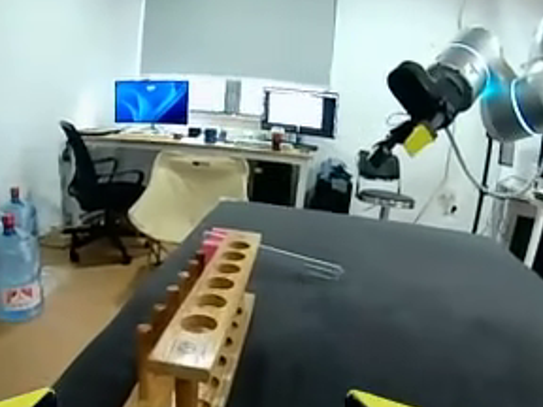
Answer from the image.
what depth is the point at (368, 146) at About 303.4 centimeters
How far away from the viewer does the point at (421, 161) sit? About 303.8 centimeters
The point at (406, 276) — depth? About 59.7 centimeters
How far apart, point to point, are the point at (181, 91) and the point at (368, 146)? About 146.7 centimeters
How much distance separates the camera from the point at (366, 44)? About 287.9 centimeters
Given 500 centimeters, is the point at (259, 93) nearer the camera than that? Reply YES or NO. YES
